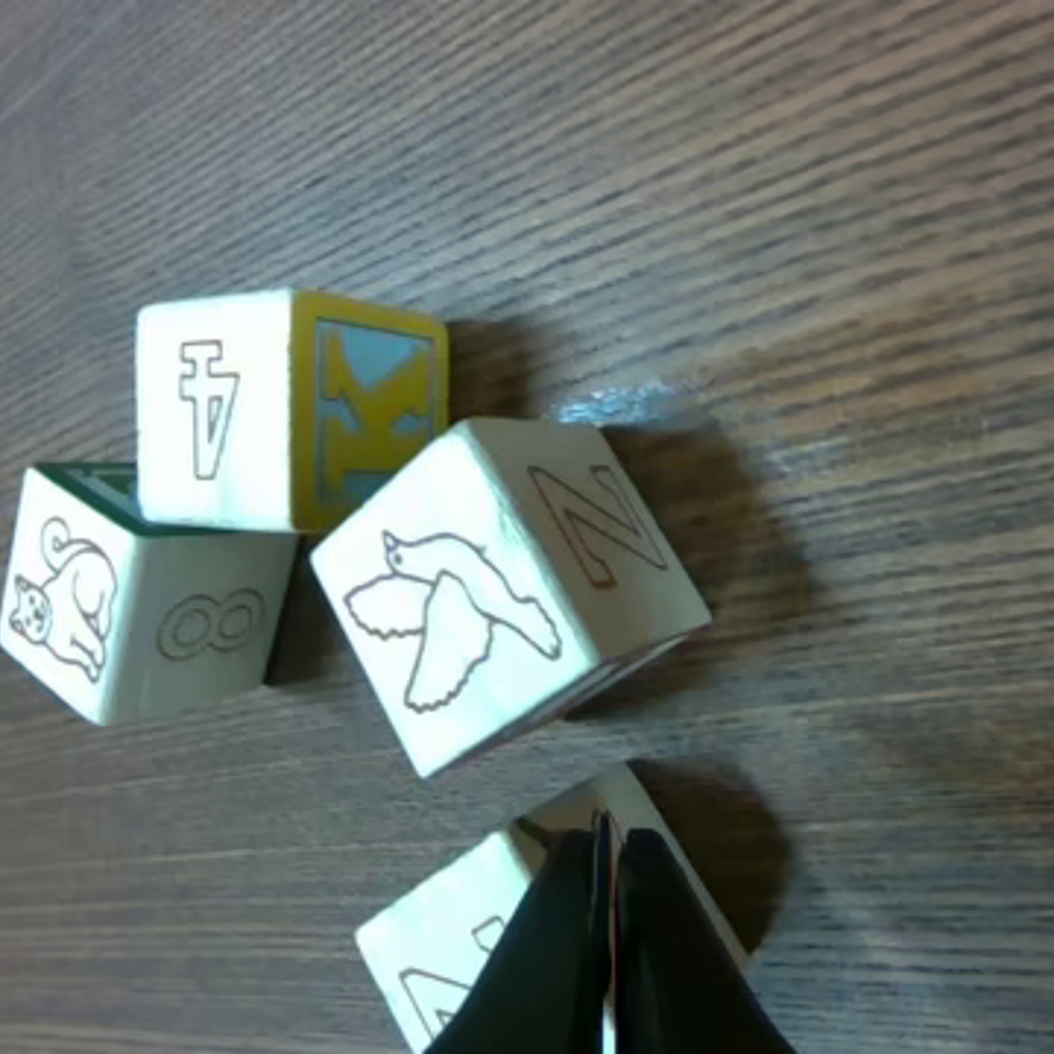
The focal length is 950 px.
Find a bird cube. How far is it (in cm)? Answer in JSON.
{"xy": [499, 572], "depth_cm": 10.0}
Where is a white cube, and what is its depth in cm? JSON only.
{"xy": [428, 938], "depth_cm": 10.8}
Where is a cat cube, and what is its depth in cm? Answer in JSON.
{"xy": [141, 601], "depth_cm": 13.3}
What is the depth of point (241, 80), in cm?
15.6
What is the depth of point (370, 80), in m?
0.14
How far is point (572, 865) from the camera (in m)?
0.08
